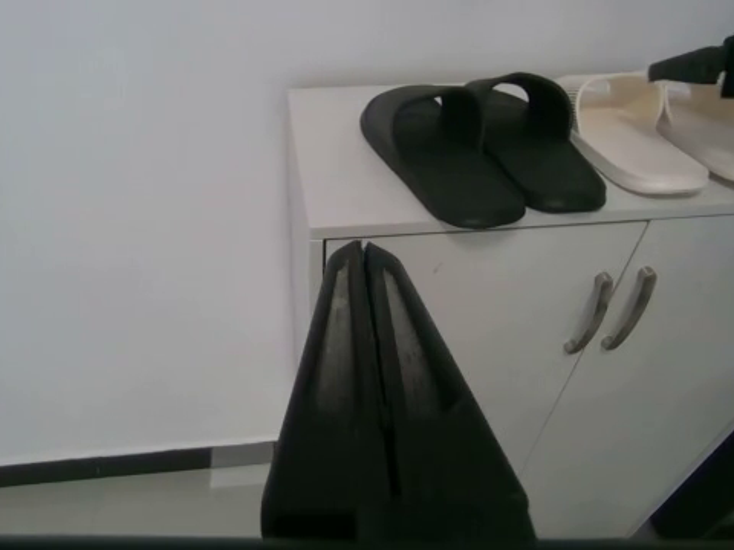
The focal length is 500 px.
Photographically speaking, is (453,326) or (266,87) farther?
(266,87)

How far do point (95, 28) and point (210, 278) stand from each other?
0.27m

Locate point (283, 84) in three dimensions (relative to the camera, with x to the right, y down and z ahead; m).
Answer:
(-0.078, -0.175, 0.455)

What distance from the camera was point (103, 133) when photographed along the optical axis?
1.448ft

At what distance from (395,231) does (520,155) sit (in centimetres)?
11.1

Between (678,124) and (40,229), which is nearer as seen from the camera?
(678,124)

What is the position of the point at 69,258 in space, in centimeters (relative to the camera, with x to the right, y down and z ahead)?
(-32.1, -1.7, 50.9)

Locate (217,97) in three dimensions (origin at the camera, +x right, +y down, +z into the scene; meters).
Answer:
(-0.137, -0.163, 0.447)

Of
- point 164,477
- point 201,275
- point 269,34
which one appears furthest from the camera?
point 164,477

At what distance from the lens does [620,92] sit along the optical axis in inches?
15.43

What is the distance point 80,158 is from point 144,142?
6.3 centimetres

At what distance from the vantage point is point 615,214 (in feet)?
1.03

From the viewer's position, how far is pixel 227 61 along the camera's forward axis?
43.1 centimetres

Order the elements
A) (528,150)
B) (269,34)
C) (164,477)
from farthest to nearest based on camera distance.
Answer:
(164,477)
(269,34)
(528,150)

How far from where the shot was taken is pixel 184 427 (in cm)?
71.9

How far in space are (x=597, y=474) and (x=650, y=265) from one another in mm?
298

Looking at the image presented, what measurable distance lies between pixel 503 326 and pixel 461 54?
0.27m

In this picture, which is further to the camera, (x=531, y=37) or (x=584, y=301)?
(x=531, y=37)

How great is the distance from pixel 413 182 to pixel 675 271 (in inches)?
7.86

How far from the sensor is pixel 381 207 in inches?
11.39

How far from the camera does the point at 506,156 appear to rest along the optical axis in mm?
329

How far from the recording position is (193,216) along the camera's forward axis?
51.0 cm

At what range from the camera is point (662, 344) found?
412 millimetres
